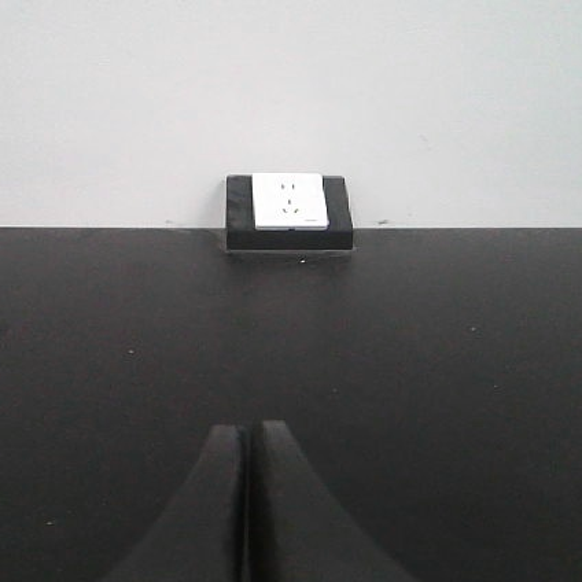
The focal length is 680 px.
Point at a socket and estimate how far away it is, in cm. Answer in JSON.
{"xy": [288, 199], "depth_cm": 78.3}
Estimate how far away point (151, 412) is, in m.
0.451
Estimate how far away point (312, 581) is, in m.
0.070
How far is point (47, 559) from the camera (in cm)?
32.8
